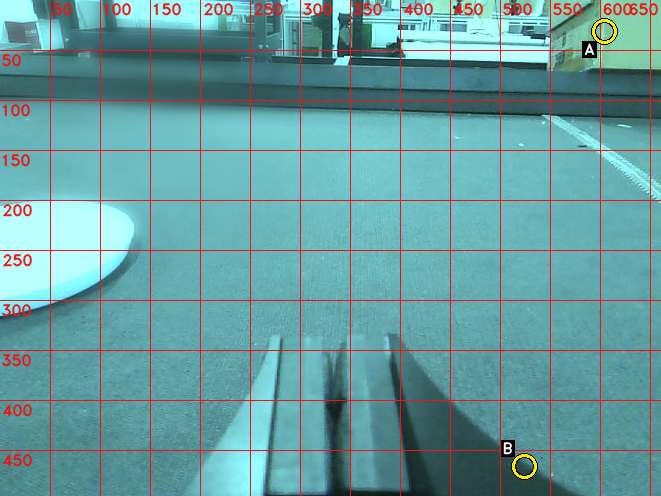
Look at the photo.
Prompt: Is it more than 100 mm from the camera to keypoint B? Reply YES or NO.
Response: NO

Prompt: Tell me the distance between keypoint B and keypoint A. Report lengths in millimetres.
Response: 1030

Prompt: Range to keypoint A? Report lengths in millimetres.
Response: 912

